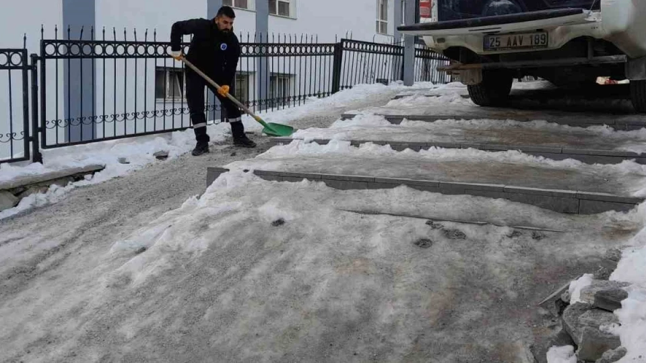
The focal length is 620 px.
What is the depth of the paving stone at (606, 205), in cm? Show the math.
Endpoints: (578, 204), (642, 200)
Actual size ≈ 38.7 cm
Apparent size = √((642 - 578)² + (204 - 200)²) = 64 px
Distance = focal length × actual size / apparent size = 620 × 38.7 / 64 = 374.9 cm
